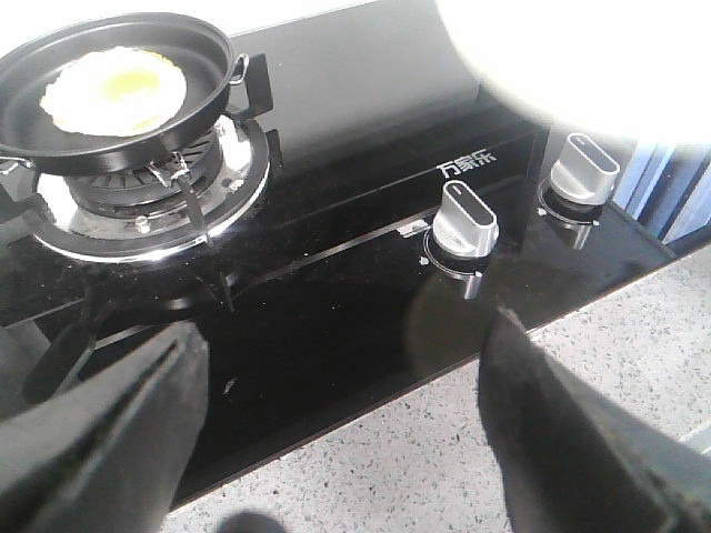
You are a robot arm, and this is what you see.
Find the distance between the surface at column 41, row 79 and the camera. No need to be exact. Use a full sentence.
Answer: Measured from the camera, the surface at column 41, row 79 is 38cm away.
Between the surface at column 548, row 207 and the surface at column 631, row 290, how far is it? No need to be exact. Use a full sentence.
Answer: The vector from the surface at column 631, row 290 to the surface at column 548, row 207 has a length of 8cm.
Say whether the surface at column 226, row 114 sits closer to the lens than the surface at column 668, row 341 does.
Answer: no
